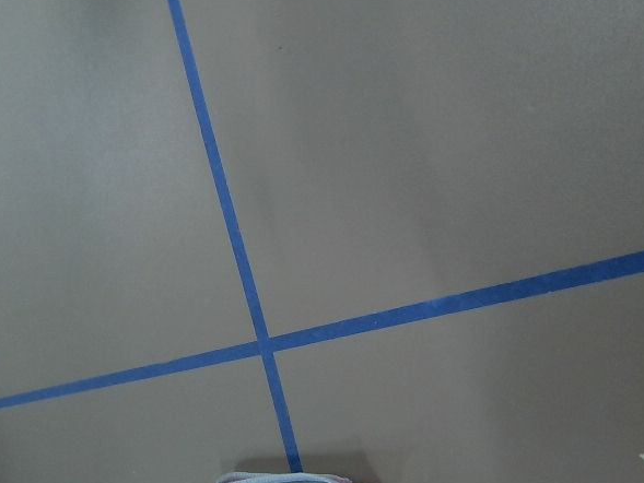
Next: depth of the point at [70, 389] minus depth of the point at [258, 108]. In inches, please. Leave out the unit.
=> 4
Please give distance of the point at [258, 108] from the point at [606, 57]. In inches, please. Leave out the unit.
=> 8
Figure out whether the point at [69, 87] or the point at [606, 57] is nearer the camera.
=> point at [606, 57]
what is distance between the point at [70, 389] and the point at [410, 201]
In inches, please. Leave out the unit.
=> 14
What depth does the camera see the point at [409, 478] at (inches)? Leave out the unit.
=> 12
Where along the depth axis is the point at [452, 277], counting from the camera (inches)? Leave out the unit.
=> 11
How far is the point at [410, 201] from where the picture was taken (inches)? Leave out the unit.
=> 12
